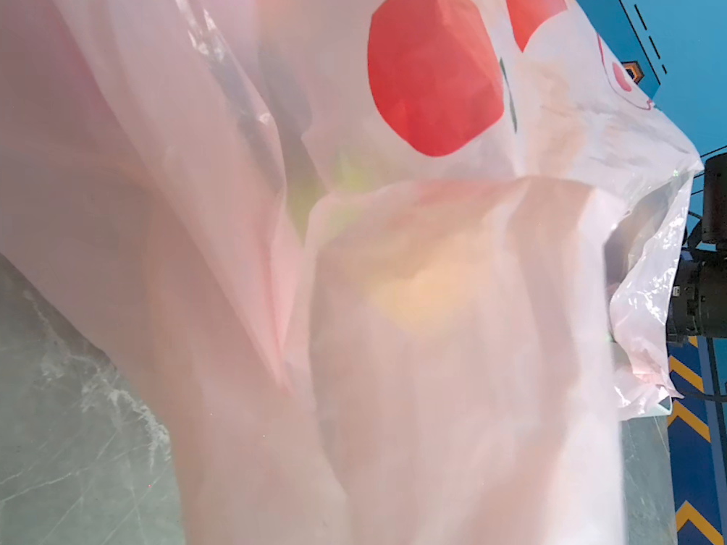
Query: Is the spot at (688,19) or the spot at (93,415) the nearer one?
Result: spot at (93,415)
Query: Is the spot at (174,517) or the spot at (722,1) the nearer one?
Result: spot at (174,517)
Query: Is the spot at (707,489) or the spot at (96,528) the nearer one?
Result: spot at (96,528)
